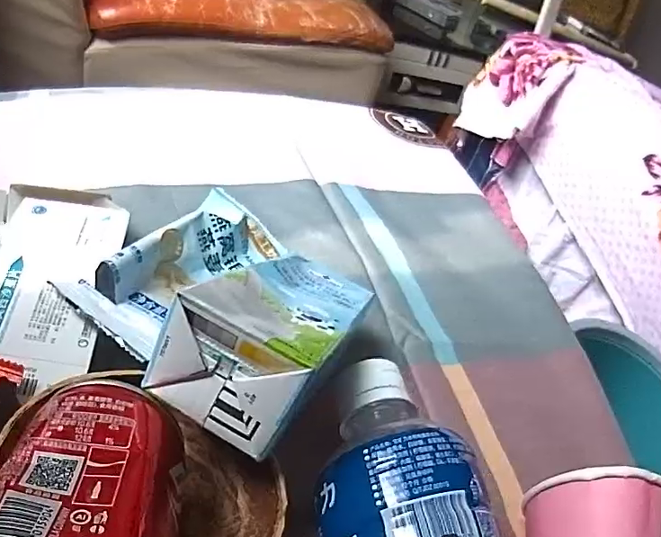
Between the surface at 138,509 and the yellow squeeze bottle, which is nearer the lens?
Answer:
Not in frame
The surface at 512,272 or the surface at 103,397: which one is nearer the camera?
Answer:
The surface at 103,397
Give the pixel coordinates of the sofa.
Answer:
210,12
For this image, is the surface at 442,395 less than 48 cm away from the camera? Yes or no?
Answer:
Yes
